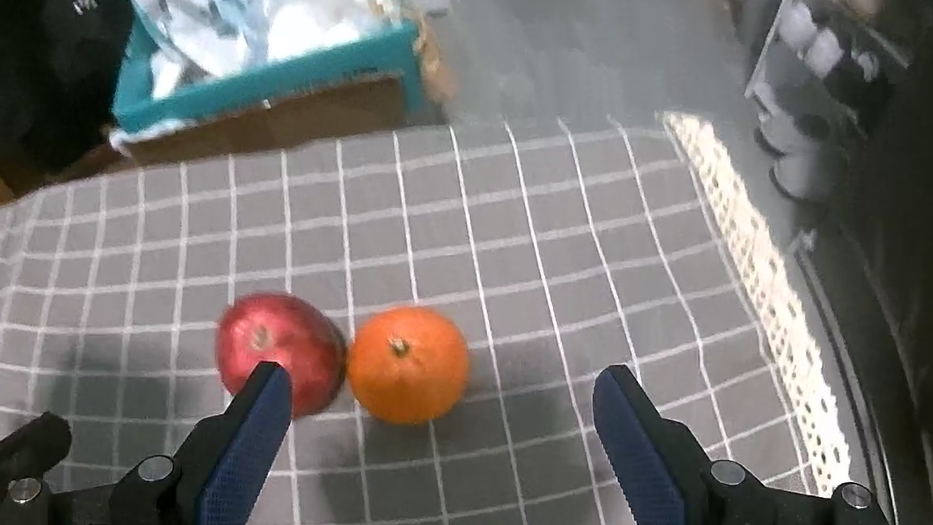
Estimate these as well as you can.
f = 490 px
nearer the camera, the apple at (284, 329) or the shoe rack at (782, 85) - the apple
